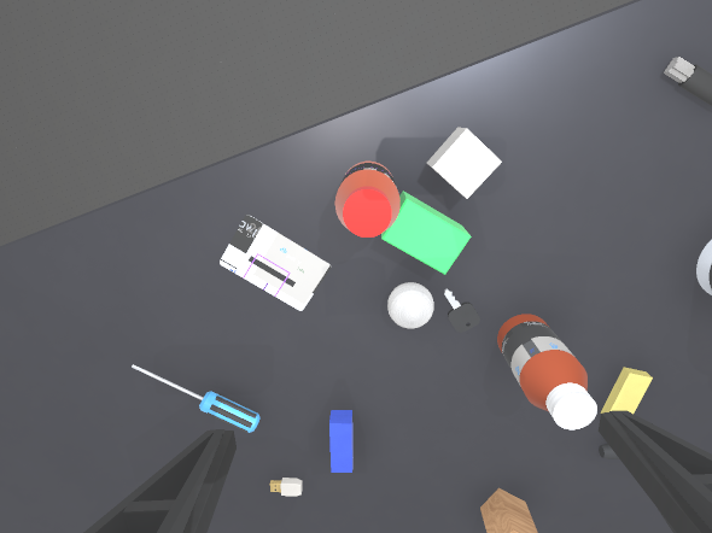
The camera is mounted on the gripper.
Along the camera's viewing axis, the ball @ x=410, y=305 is three hundred forty-nine millimetres out.
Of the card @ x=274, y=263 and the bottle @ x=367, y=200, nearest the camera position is the bottle.
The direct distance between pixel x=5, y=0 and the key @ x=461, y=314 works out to one thousand one hundred forty-eight millimetres.
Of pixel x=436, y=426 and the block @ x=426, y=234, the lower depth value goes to the block @ x=426, y=234.
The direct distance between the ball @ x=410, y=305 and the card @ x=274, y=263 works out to one hundred twenty-six millimetres.
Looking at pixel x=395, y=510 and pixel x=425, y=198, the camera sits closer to pixel x=425, y=198.
